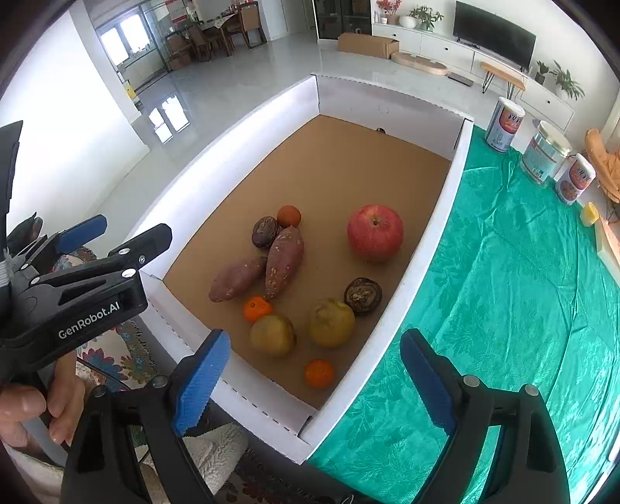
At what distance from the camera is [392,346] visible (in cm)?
25.1

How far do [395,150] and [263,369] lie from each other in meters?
0.394

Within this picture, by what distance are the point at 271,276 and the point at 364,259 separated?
10.8 cm

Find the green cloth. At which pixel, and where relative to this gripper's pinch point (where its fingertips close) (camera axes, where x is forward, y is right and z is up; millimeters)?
[503, 291], offset (125, 264, 2)

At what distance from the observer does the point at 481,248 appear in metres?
0.283

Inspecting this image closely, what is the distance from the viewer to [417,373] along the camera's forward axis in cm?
8.8

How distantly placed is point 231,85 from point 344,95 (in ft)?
7.322

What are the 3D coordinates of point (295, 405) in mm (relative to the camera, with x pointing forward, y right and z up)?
(212, -18, -140)

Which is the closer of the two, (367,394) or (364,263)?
(367,394)

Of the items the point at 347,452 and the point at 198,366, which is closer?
the point at 198,366

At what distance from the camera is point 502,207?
30.6 centimetres

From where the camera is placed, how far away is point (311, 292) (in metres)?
0.282

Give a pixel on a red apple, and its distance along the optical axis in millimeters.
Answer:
(374, 232), 248 millimeters

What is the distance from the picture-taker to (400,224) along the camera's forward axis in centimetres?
25.2

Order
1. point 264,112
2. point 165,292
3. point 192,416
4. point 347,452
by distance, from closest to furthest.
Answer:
1. point 192,416
2. point 347,452
3. point 165,292
4. point 264,112

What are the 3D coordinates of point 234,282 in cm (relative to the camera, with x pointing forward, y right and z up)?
(26.6, -9.2, -1.8)

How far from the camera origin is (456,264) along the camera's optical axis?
0.279 meters

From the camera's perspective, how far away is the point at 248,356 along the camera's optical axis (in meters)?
0.258

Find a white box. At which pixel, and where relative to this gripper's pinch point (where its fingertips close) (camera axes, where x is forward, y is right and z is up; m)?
[433, 216], offset (0.071, 0.111, 0.083)

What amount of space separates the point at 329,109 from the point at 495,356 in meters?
0.510
